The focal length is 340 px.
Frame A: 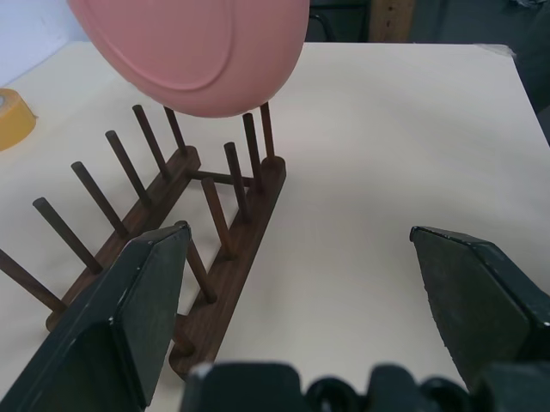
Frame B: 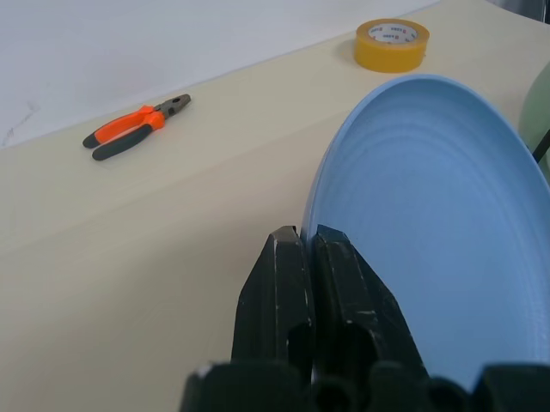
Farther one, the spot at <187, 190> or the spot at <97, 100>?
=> The spot at <97, 100>
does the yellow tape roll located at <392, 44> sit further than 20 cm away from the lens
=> Yes
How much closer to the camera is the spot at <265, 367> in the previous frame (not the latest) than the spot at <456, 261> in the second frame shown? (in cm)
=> 10.8 cm
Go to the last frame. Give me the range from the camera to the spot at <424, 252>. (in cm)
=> Approximately 14.7 cm
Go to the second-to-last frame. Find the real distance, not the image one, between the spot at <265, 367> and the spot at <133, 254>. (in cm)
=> Approximately 4.0 cm
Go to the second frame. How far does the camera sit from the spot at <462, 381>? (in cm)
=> Approximately 14.0 cm
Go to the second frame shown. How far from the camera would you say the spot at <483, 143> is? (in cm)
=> Approximately 17.2 cm
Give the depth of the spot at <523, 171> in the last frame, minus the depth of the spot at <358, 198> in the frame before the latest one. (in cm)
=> -12.1 cm
